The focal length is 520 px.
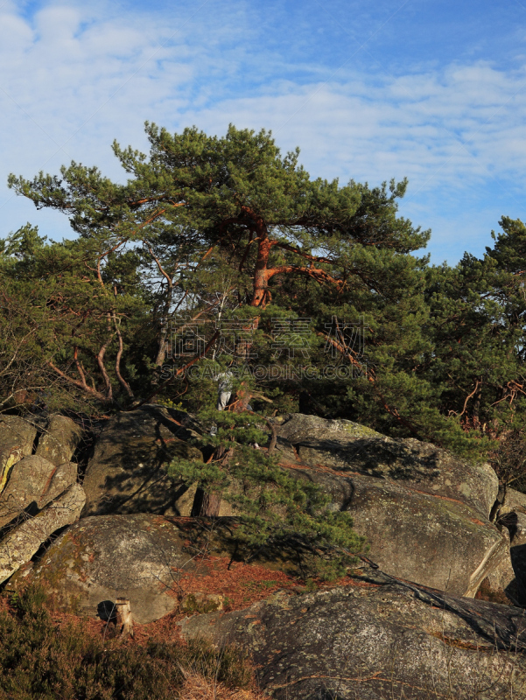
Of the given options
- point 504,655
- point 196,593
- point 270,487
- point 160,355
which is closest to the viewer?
point 504,655

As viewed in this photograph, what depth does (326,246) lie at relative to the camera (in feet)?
40.0

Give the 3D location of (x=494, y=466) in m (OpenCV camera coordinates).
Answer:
(8.70, 4.38, 19.67)

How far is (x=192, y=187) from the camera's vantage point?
13648 mm

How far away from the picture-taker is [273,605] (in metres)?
8.95

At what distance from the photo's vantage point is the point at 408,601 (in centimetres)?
877

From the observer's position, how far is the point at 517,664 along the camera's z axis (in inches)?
295

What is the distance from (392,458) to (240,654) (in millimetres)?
8084

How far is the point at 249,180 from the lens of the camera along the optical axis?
12.8 m

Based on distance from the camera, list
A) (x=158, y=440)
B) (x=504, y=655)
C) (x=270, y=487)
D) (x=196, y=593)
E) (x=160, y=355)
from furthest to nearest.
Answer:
(x=160, y=355) > (x=158, y=440) > (x=270, y=487) > (x=196, y=593) > (x=504, y=655)

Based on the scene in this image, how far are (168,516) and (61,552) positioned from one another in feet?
7.75

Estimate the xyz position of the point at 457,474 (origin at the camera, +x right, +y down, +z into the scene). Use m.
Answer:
(5.44, 3.49, 14.67)

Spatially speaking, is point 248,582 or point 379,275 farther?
point 379,275

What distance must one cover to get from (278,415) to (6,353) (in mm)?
8748

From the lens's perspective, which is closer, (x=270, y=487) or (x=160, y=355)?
(x=270, y=487)

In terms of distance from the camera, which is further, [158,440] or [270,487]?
[158,440]

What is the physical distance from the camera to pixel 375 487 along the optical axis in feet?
42.5

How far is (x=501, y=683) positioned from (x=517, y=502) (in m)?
10.9

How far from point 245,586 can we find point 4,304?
8.85m

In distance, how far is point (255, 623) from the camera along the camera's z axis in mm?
8602

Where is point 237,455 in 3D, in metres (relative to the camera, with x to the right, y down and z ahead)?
(-0.51, 2.10, 10.45)

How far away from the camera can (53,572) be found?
9508mm

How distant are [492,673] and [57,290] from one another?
12164mm
